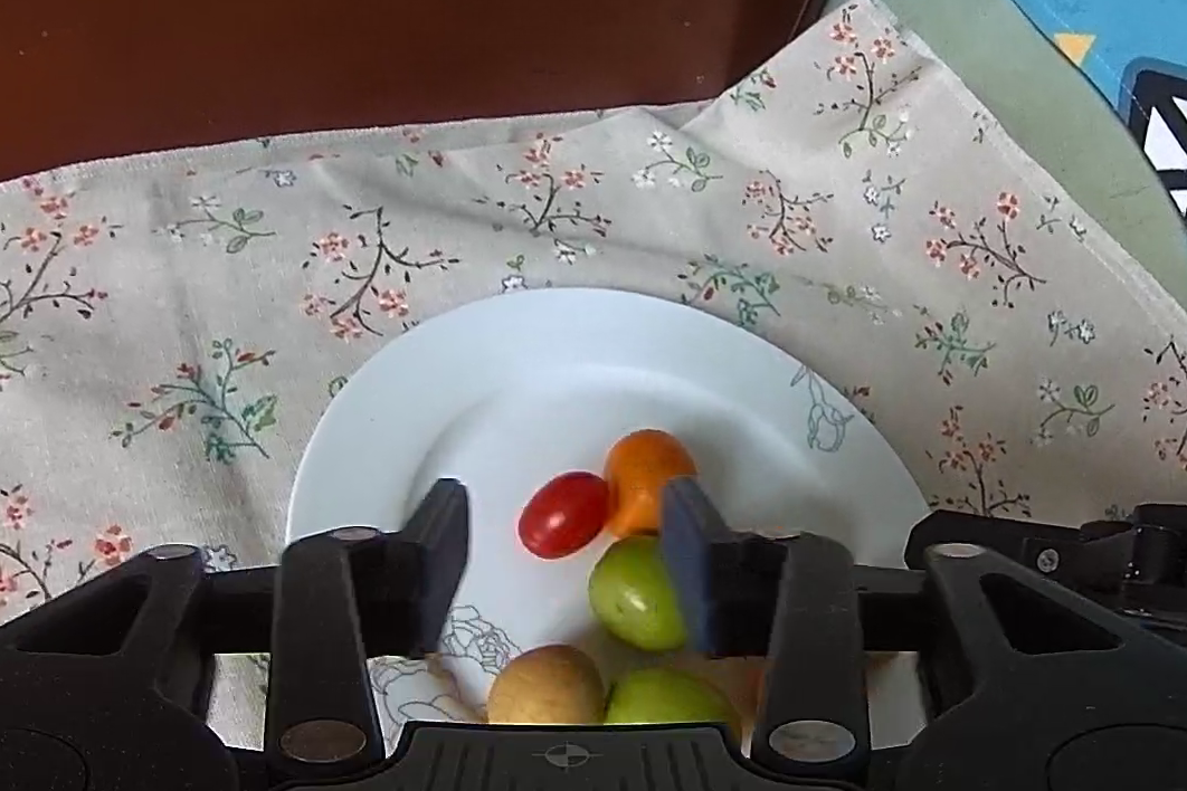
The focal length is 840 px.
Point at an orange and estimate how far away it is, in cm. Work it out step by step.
Position in the image: (638, 465)
Opposite edges: (607, 529), (671, 434)
Apparent span = √((671 - 607)² + (529 - 434)²) = 115 px
Actual span ≈ 3.2 cm
Distance = focal length × actual span / apparent span = 840 × 3.2 / 115 = 23.4 cm
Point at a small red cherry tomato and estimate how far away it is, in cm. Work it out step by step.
Position in the image: (564, 515)
Opposite edges: (529, 550), (601, 478)
Apparent span = √((601 - 529)² + (550 - 478)²) = 102 px
Actual span ≈ 2.8 cm
Distance = focal length × actual span / apparent span = 840 × 2.8 / 102 = 23.1 cm
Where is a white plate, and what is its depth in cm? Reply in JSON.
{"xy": [502, 394], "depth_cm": 26.2}
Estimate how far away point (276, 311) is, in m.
0.27
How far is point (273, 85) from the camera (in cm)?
29.3
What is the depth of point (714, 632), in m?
0.10
